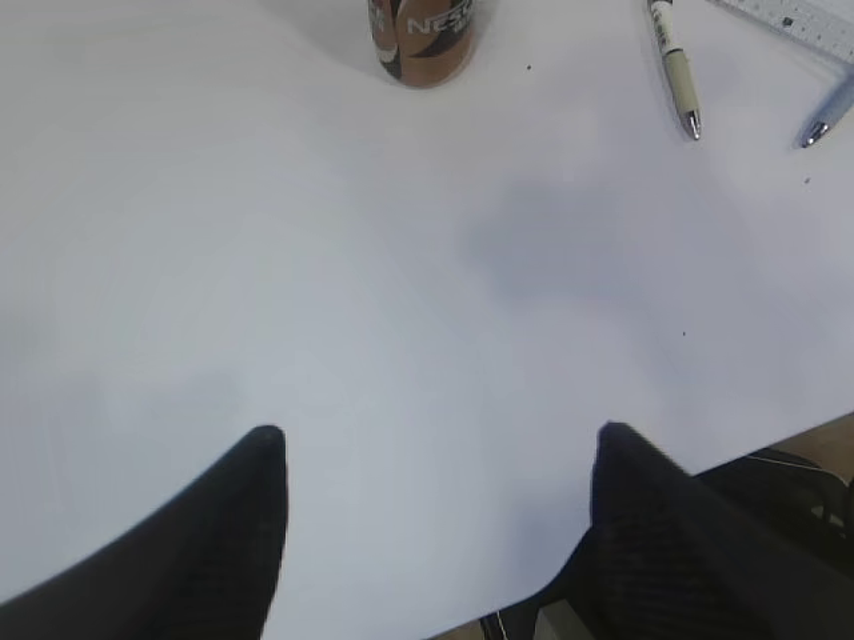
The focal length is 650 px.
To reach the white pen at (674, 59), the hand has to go right.
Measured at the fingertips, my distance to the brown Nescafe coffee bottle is 27 cm.
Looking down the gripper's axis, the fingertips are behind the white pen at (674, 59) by 31 cm.
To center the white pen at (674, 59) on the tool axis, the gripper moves 14 cm to the right and 6 cm up.
